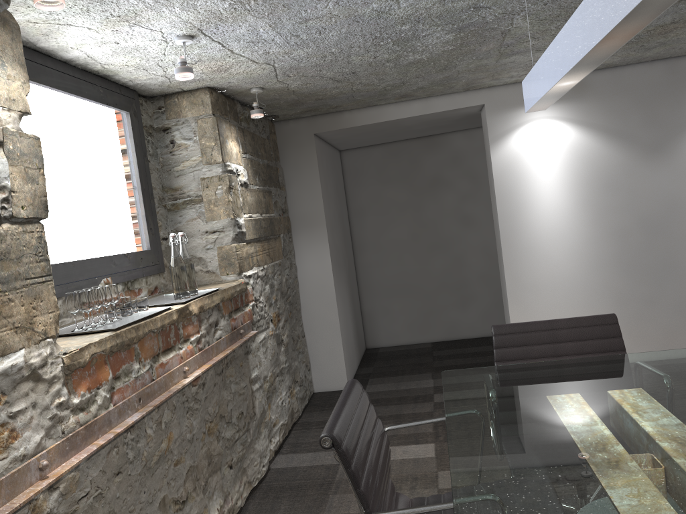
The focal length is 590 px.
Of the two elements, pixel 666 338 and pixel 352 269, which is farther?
pixel 352 269

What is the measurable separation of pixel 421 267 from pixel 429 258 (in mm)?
122

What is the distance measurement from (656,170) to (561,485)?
11.9 ft

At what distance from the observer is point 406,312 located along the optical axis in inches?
234

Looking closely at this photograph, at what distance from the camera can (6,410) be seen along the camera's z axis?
1437mm

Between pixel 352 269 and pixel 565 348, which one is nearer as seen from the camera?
pixel 565 348

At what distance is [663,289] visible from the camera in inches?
169

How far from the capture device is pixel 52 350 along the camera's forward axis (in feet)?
5.38

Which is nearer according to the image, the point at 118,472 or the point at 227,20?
the point at 118,472

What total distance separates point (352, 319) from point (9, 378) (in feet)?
13.1

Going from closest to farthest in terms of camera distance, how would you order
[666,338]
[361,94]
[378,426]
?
[378,426] → [361,94] → [666,338]

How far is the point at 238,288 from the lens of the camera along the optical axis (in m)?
3.17

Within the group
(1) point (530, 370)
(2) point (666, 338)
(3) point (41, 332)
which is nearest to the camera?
(3) point (41, 332)

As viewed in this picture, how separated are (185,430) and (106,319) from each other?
0.55 m

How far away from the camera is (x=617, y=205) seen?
4.29 metres

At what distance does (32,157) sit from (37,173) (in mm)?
46

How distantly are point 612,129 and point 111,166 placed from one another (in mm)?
3383

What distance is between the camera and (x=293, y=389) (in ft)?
13.4

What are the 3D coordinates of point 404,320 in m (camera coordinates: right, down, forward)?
(0.61, 0.64, 5.95)

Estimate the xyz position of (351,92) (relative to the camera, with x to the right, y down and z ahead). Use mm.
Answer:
(55, -1078, 3880)

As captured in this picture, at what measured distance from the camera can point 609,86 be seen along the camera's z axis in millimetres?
4233

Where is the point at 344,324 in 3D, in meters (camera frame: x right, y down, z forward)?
(0.01, 0.56, 4.86)

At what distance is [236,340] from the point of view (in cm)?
301
